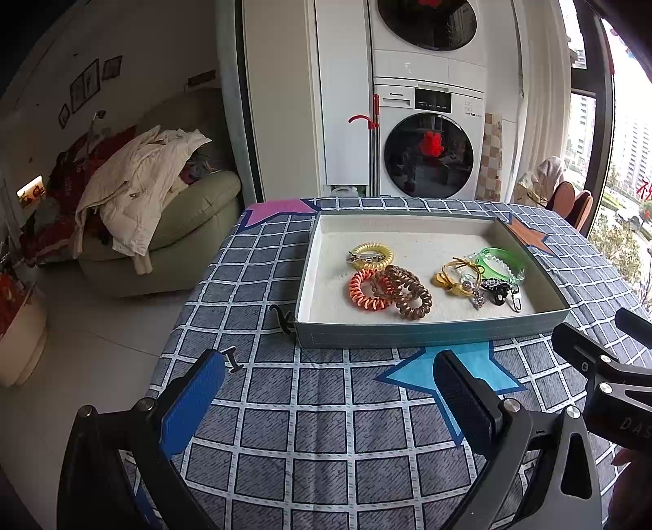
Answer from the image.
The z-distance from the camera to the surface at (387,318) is 235 mm.
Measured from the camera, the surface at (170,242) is 815 mm away.
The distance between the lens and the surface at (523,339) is 196 mm.
